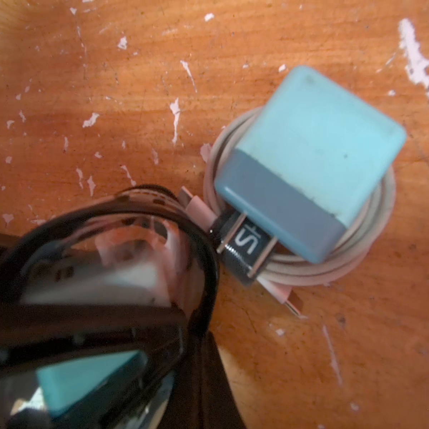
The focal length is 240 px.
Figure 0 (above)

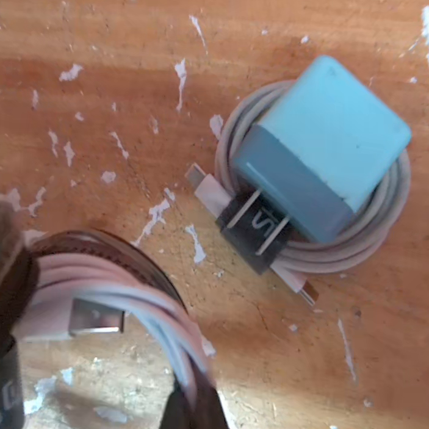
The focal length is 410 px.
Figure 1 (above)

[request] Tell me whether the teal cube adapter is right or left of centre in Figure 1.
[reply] Right
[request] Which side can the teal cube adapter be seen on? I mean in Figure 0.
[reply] Right
